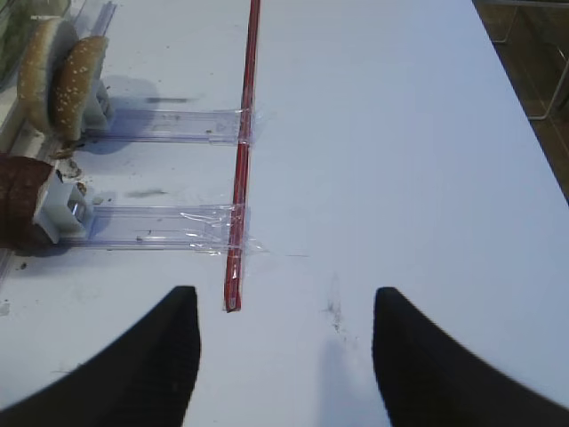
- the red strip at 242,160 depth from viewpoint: 35.2 cm
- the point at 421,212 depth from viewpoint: 33.0 cm
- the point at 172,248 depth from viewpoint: 30.4 cm
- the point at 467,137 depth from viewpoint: 37.9 cm
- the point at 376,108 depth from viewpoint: 39.5 cm
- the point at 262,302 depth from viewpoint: 28.3 cm
